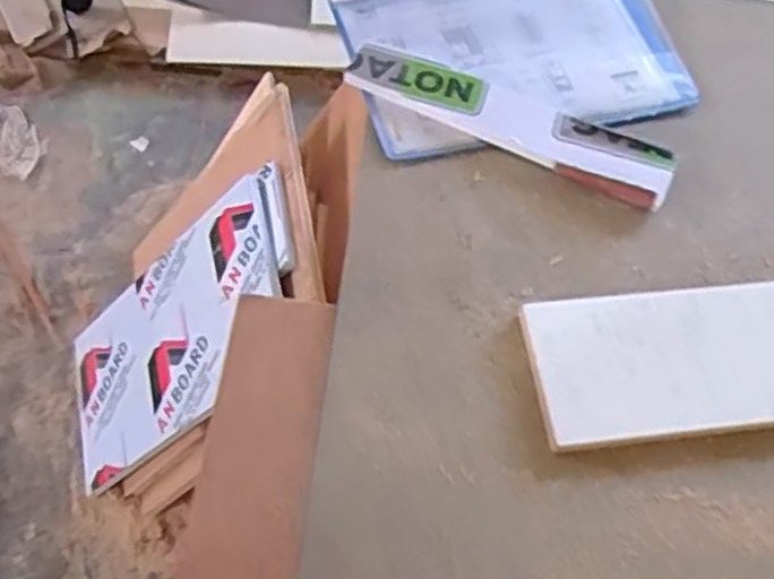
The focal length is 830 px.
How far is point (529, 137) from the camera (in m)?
0.831
